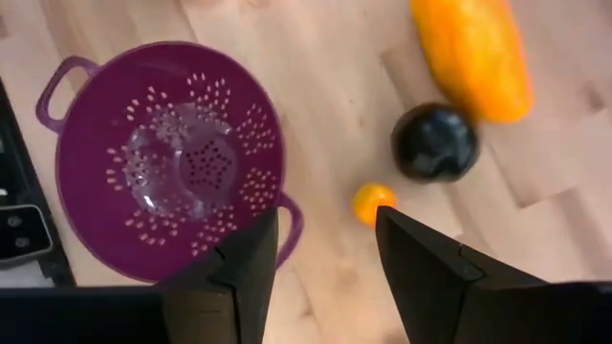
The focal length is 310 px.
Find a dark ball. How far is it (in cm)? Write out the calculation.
Position in the image: (437, 143)
Opposite edges: (392, 142), (478, 142)
Span in the image = 478 - 392 = 86 px
Actual span ≈ 5.4 cm
Distance = focal length × actual span / span in the image = 310 × 5.4 / 86 = 19.5 cm
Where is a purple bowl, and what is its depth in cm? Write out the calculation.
Position in the image: (105, 182)
Opposite edges: (56, 181), (282, 143)
Span in the image = √((282 - 56)² + (181 - 143)²) = 229 px
Actual span ≈ 14.7 cm
Distance = focal length × actual span / span in the image = 310 × 14.7 / 229 = 19.9 cm
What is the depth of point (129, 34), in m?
0.275
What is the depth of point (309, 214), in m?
0.250
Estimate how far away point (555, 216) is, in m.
0.228
